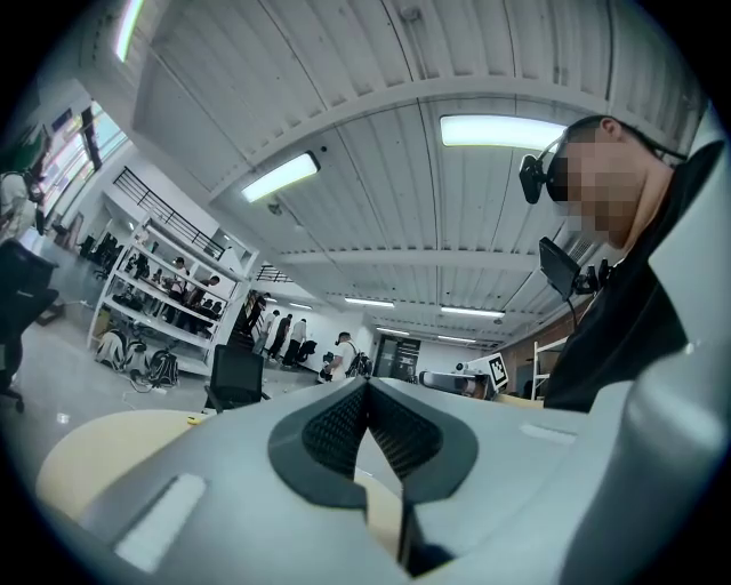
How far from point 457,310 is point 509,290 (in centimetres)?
104.4

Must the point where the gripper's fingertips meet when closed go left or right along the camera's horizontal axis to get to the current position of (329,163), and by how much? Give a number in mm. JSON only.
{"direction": "left", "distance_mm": 381}

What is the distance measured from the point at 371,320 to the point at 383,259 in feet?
11.495

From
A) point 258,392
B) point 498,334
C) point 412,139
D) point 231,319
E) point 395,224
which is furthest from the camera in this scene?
point 498,334

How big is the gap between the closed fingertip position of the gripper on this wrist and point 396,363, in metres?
5.790

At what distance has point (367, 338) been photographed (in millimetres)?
5609

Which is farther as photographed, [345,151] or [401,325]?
[401,325]

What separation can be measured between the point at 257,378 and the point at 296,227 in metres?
1.905

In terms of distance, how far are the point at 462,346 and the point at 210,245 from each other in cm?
1119.6

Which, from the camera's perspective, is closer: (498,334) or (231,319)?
(231,319)

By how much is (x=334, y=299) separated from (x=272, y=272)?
2.897 metres

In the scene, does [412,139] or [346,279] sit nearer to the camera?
[412,139]

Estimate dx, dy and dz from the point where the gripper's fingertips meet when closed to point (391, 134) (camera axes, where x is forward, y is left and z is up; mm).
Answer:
(1036, -211, 1384)

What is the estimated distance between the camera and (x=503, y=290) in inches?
104.09

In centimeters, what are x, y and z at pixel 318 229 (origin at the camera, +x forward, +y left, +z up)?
(262.9, 75.8, 100.8)

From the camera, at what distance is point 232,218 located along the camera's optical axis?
8.728 ft

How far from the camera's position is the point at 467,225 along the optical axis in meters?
1.781

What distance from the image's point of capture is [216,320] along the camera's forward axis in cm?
232.5

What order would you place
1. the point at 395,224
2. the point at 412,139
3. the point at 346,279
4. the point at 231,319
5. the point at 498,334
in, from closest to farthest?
the point at 412,139, the point at 395,224, the point at 231,319, the point at 346,279, the point at 498,334

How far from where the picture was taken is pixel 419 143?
3.779ft

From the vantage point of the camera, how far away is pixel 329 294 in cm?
535.0

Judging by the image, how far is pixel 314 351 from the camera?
217.64 inches

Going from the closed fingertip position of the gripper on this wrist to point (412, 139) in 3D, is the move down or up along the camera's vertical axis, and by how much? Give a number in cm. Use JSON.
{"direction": "up", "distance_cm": 132.7}

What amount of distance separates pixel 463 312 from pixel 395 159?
113.03 inches

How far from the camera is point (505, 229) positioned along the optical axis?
1600 millimetres

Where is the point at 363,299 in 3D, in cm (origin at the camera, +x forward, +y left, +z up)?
(385.2, 3.4, -18.8)

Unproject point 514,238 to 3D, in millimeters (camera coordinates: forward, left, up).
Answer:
(1650, -1803, 647)
